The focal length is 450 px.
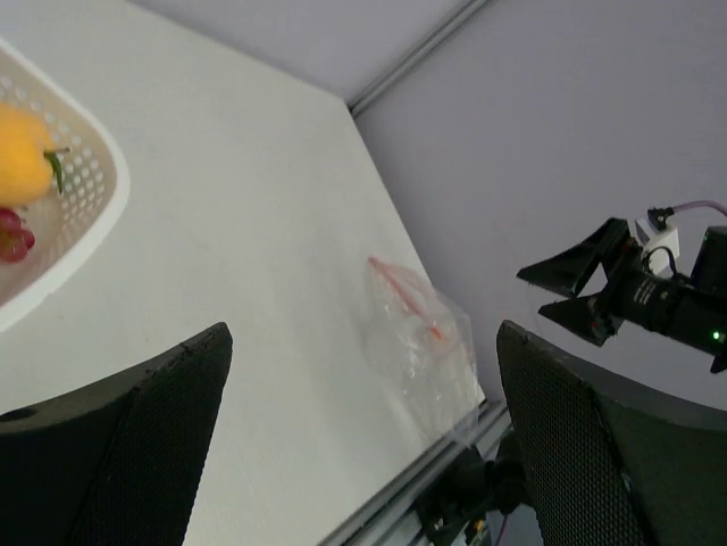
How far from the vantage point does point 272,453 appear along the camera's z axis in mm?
430

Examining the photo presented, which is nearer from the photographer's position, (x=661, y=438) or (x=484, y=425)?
(x=661, y=438)

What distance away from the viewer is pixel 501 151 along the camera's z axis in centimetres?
87.7

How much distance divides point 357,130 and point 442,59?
0.235 meters

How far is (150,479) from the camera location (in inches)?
3.69

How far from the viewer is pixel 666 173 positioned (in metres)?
0.727

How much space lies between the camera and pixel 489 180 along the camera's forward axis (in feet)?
2.933

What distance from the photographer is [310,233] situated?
2.135ft

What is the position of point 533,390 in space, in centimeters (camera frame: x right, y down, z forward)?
(4.6, 3.2, 11.5)

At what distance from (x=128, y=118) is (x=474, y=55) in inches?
27.50

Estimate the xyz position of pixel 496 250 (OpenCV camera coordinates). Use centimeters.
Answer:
(27.6, -4.4, 89.1)

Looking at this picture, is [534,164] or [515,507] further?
[534,164]

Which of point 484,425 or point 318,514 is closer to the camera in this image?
point 318,514

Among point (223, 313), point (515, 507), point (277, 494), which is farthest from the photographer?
point (515, 507)

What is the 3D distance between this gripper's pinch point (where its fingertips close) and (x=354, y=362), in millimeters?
454

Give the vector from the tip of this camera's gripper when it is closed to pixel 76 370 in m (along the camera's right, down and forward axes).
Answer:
(-0.216, 0.057, 0.182)

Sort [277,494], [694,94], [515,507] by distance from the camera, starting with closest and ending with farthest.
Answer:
1. [277,494]
2. [515,507]
3. [694,94]

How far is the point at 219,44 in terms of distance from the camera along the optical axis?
703mm

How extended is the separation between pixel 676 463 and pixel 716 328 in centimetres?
44.5

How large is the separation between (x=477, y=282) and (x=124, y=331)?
70.4cm

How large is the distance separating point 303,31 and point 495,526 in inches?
34.71

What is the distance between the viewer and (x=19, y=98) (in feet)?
1.098

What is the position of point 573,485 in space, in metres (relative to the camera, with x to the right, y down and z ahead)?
(0.046, 0.046, 0.093)

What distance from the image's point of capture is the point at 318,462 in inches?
18.49

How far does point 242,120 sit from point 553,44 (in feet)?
1.959

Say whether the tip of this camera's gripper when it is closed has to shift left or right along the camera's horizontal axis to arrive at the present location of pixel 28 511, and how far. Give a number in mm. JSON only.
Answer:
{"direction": "left", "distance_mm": 45}

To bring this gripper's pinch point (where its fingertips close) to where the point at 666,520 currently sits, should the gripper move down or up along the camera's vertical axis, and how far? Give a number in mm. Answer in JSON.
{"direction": "down", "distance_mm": 21}
